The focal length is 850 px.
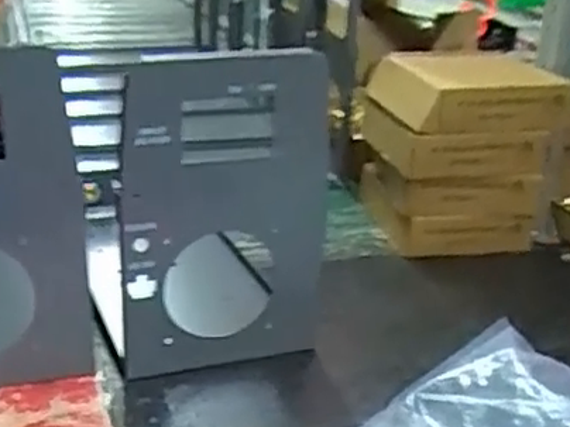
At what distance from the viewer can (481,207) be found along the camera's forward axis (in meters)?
1.148

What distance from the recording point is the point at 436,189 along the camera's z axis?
3.680 ft

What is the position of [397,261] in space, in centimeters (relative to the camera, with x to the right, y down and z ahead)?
(14.5, 6.5, 112.9)

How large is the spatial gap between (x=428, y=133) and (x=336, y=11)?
28.13 inches

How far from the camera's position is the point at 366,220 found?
1266 millimetres

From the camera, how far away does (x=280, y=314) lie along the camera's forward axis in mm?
895

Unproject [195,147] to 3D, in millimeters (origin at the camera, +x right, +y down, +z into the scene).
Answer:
(-80, -56, 757)

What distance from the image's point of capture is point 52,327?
3.061 feet

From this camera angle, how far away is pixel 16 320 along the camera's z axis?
2.510ft

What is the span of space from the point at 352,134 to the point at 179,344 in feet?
2.371

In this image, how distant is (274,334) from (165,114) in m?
0.264

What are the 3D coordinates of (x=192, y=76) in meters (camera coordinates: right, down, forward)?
(-0.080, -0.115, 0.743)

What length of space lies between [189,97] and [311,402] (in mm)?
302

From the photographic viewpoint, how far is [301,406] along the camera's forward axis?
2.601ft

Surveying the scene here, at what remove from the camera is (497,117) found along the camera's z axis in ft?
3.572

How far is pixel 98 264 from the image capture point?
1.100 metres

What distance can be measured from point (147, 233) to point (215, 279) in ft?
0.994
